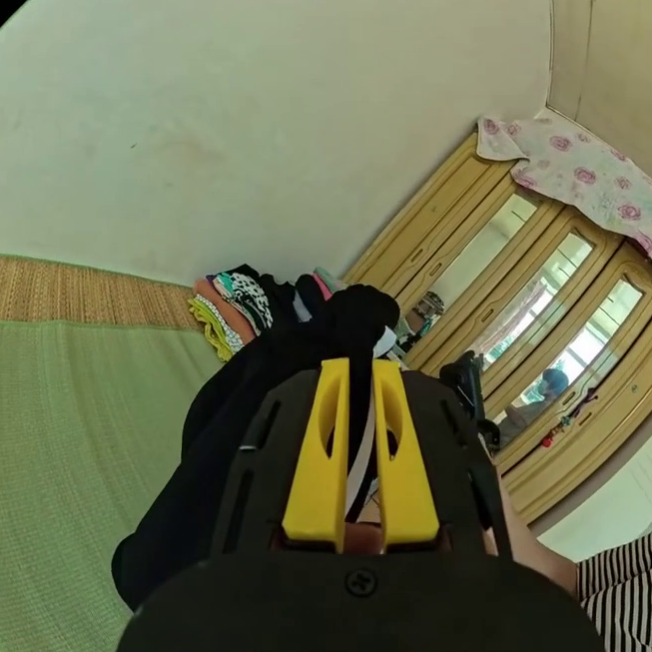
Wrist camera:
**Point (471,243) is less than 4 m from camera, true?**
yes

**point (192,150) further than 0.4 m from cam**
yes

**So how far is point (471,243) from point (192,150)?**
around 1.6 m

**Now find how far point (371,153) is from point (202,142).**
around 0.9 m

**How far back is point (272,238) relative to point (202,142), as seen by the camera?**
around 0.5 m

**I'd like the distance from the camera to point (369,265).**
around 1.9 m

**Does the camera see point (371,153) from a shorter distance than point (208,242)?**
no

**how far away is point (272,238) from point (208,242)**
around 0.3 m

